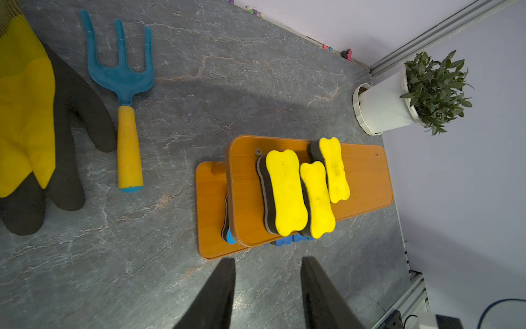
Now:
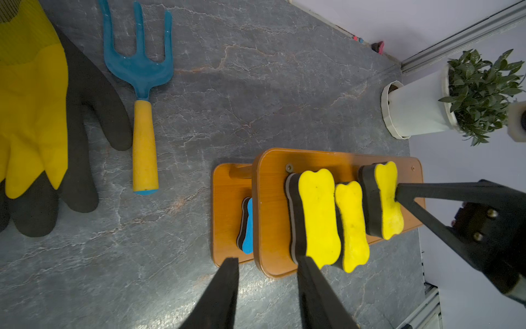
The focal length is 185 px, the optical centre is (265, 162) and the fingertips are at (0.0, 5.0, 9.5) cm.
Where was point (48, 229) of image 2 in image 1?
[35, 227]
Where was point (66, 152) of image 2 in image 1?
[54, 154]
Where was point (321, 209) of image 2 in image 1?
[288, 183]
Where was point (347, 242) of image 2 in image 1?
[313, 212]
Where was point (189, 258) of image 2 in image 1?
[176, 252]
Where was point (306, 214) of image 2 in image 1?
[274, 186]
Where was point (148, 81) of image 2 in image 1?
[130, 89]
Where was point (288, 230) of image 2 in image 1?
[261, 205]
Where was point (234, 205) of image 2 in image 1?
[217, 200]
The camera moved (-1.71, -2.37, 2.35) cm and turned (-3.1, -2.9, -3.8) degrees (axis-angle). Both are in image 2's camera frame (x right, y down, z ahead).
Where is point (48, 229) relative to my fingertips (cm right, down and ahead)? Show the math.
Match in image 1: (35, 227)
Lens distortion: small
Corrected for the turn = (35, 227) rotated by (3.1, 2.9, 3.8) degrees = (57, 199)
Disparity in y = 199 − 229 = -30 px
Pixels from centre = 199 − 162 = 37 px
Depth = (focal length × move down − pixels from centre × move ahead) ÷ disparity = (185 × (-2.37) − 37 × 2.35) ÷ (-30) = (-438.45 − 86.95) ÷ (-30) = -525.4 ÷ (-30) = 17.5 cm
Right of the camera ≈ -20.6 cm
Down from the camera ≈ 6.0 cm
Offset = (right, down, depth) − fingertips = (-20.6, 6.0, 17.5) − (0.0, 5.0, 9.5) = (-20.6, 1.0, 8.0) cm
Would the fingertips close on that exact spot? no
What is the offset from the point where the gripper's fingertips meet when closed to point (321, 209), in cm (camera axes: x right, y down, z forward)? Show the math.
Match in image 1: (288, 183)
Lens distortion: small
Corrected for the turn = (288, 183) rotated by (3.1, 2.9, 3.8) degrees = (296, 175)
Disparity in y = 175 − 209 = -34 px
Pixels from centre = 175 − 162 = 13 px
Depth = (focal length × move down − pixels from centre × move ahead) ÷ disparity = (185 × (-2.37) − 13 × 2.35) ÷ (-34) = (-438.45 − 30.55) ÷ (-34) = -469 ÷ (-34) = 13.8 cm
Right of the camera ≈ 4.2 cm
Down from the camera ≈ 3.3 cm
Offset = (right, down, depth) − fingertips = (4.2, 3.3, 13.8) − (0.0, 5.0, 9.5) = (4.2, -1.7, 4.3) cm
Would the fingertips close on that exact spot? no
